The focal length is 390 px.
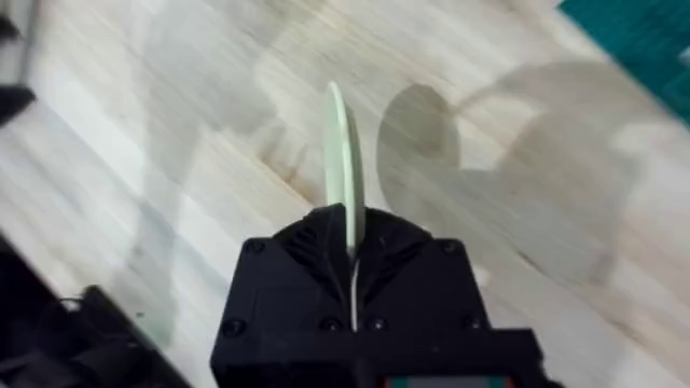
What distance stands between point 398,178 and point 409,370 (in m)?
0.255

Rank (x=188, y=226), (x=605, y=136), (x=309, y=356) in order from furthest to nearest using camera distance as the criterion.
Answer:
(x=188, y=226) → (x=605, y=136) → (x=309, y=356)

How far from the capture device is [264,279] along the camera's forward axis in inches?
5.27

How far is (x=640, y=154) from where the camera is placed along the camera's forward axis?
0.276 meters

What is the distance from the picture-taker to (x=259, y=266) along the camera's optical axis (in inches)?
5.51

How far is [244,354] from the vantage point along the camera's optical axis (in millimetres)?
104

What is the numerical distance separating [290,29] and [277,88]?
5.5 centimetres

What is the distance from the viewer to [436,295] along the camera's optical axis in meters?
0.127

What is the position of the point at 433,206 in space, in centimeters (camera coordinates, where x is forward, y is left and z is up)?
(33.7, -7.2, -1.5)

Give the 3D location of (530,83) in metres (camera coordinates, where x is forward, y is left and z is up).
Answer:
(0.295, -0.135, 0.079)

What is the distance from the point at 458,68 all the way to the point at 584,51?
87 millimetres

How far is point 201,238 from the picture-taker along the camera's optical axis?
0.440 metres

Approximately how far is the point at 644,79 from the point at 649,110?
2.2 cm

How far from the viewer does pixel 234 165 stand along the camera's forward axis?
0.408 meters

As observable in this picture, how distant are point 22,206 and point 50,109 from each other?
158mm

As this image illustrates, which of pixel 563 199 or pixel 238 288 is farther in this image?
pixel 563 199

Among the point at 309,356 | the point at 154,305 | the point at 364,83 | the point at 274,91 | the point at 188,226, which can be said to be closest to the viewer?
the point at 309,356

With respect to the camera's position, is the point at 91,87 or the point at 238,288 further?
the point at 91,87

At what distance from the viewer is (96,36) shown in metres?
0.455

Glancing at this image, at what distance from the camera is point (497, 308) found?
331 mm

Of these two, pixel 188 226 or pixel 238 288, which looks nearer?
pixel 238 288

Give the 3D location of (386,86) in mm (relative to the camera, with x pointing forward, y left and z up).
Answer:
(336, -31, 87)

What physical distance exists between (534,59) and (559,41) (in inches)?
0.77
